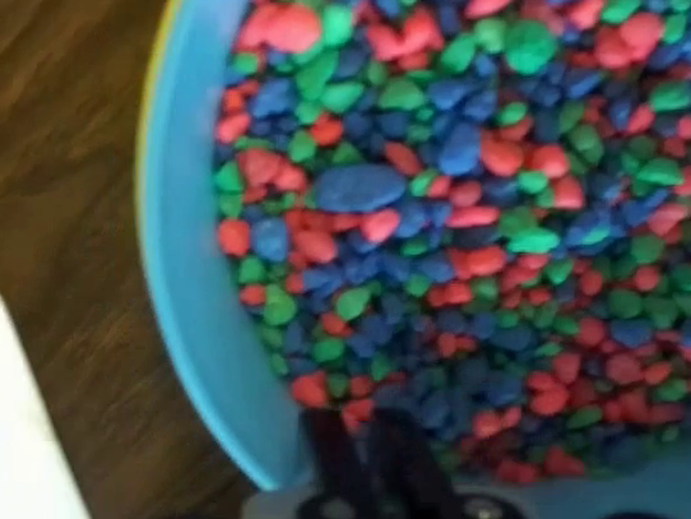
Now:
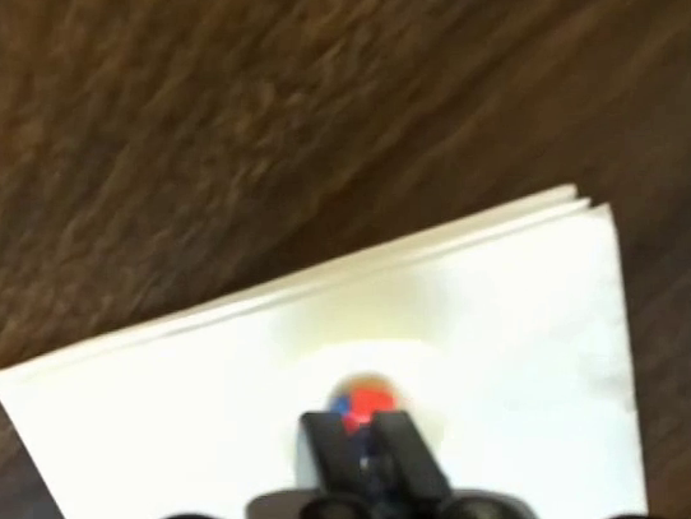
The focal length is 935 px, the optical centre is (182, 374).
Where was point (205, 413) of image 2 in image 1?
out of view
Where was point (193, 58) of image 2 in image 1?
out of view
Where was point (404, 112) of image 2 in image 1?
out of view
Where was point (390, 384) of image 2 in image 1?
out of view
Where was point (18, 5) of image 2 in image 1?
out of view
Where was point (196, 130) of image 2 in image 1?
out of view
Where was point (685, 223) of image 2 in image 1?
[55, 303]
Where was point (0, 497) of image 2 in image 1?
out of view
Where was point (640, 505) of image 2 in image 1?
out of view
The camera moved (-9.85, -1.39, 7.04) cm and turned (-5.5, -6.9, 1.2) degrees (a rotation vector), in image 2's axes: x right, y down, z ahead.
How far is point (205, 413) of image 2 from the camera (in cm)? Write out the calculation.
In image 1: out of view, so can't triangulate
Depth by eye: about 19.8 cm
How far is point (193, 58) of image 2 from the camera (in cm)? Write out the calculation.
In image 1: out of view, so can't triangulate
Depth by eye: about 15.9 cm
